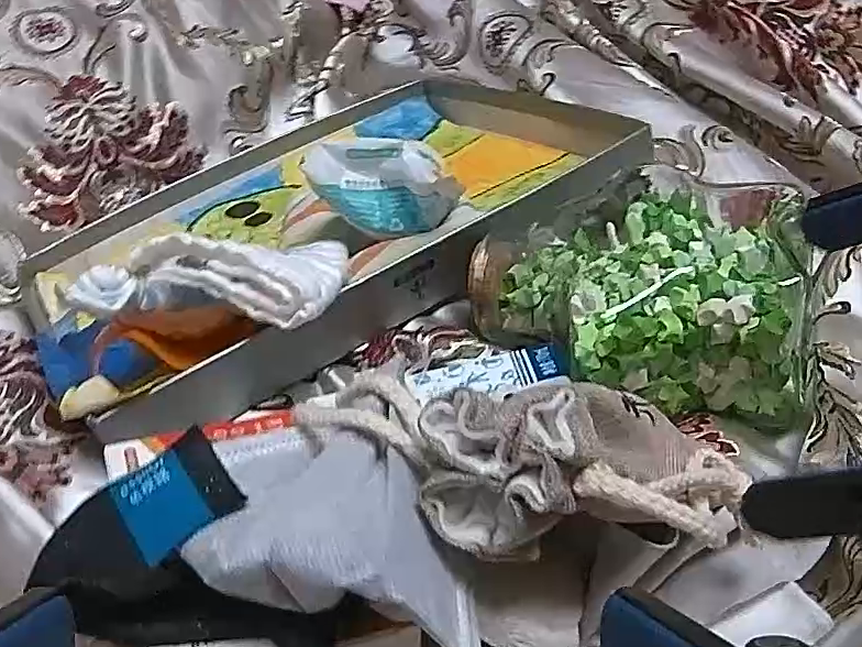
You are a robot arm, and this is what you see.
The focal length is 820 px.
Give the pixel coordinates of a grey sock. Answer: (329, 532)
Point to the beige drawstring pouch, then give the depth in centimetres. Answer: (527, 465), 19 cm
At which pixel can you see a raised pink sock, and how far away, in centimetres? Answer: The camera can't see the raised pink sock from here.
